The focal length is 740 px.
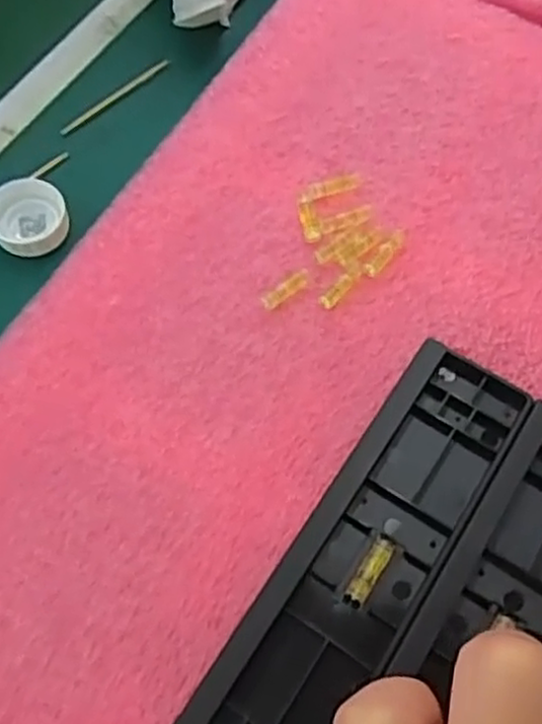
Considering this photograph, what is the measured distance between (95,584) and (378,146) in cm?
20.2

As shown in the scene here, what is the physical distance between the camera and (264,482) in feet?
0.81

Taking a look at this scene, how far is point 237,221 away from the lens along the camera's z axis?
0.29 meters

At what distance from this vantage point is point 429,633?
0.22m

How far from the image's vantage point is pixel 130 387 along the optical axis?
26.2cm

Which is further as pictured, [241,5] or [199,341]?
[241,5]

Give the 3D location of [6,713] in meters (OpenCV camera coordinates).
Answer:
(-0.077, 0.103, 0.218)

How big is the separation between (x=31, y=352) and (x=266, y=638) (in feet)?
0.42

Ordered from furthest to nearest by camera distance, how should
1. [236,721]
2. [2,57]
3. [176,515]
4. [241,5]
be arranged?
[2,57] → [241,5] → [176,515] → [236,721]

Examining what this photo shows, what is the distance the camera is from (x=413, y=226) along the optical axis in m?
0.29

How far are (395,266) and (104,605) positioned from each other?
0.520 ft

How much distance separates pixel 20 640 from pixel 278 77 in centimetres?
24.1

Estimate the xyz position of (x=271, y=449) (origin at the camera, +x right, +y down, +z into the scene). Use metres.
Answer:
(0.000, 0.030, 0.253)

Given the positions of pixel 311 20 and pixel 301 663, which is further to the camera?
pixel 311 20

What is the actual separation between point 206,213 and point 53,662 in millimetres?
169

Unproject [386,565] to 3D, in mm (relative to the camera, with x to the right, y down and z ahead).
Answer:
(37, 64, 232)

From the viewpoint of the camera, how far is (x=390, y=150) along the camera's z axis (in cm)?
30.6

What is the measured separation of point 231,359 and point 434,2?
0.20m

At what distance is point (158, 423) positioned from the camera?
25.6 centimetres

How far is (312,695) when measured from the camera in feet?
0.71

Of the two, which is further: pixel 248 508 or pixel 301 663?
pixel 248 508

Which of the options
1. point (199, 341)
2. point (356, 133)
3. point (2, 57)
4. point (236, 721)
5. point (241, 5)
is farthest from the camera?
point (2, 57)

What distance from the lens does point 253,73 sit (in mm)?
322
